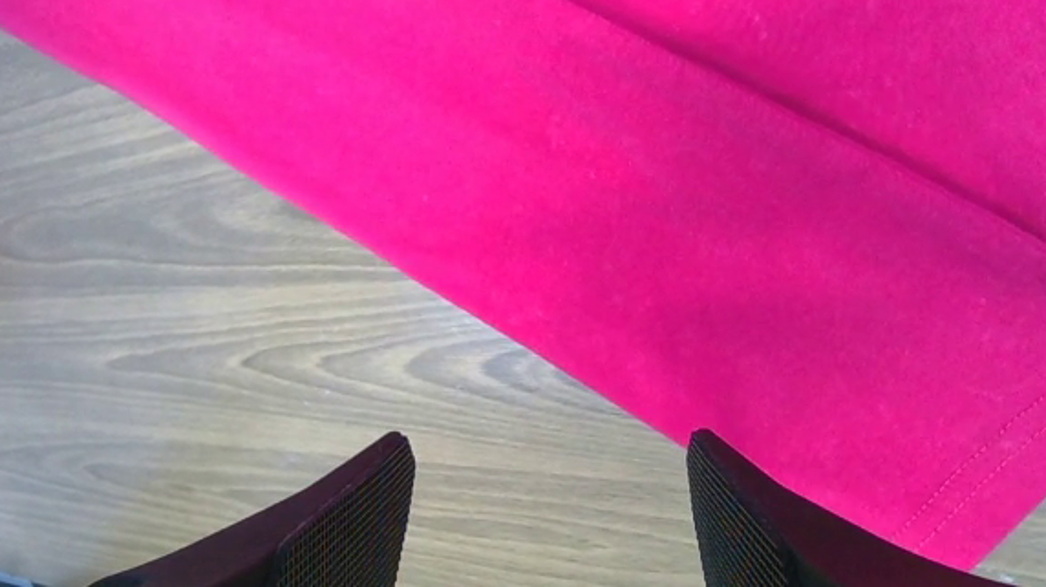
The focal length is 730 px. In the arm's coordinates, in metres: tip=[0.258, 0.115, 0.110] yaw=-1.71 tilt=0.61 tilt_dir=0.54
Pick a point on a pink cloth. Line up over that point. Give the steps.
Pink cloth: at (798, 176)
Where the gripper would land: (675, 304)
Gap right in the picture ≈ 0.032 m
Gap up in the picture ≈ 0.042 m
Picture right, in the arm's axes = (cos(yaw), sin(yaw)) = (cos(-1.71), sin(-1.71)) = (-0.139, -0.990)
Picture up, in the arm's axes = (-sin(yaw), cos(yaw)) = (0.990, -0.139)
Move = gap right × picture right + gap up × picture up = 0.032 × (-0.139, -0.990) + 0.042 × (0.990, -0.139) = (0.037, -0.038) m
Goal = tip + move = (0.258, 0.115) + (0.037, -0.038) = (0.295, 0.077) m
Length of the move = √(0.037² + (-0.038)²) = 0.053 m
Lined up before the move (within 0.02 m)? 0.053 ≥ 0.02, so no
